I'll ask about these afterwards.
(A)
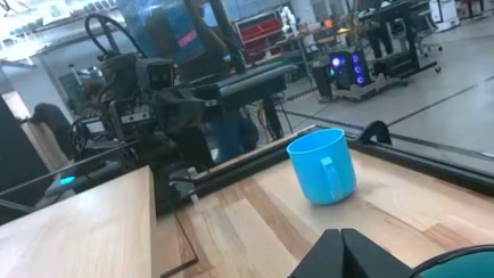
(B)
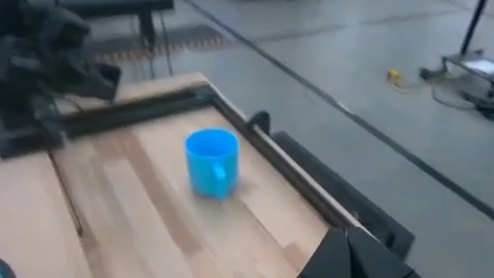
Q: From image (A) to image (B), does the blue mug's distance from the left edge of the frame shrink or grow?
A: shrink
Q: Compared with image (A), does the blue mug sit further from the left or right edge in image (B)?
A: right
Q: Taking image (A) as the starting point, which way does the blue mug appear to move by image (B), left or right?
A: left
